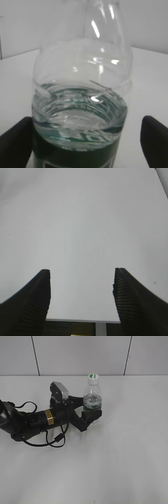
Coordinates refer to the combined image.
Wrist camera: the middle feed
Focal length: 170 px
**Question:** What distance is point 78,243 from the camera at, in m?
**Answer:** 0.426 meters.

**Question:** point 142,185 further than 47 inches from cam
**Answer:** Nope.

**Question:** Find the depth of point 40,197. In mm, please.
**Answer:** 496 millimeters.

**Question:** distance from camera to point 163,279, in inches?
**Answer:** 15.7 inches.

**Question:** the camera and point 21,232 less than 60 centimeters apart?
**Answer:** Yep.

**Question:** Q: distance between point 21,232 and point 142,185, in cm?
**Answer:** 43.4 centimeters.

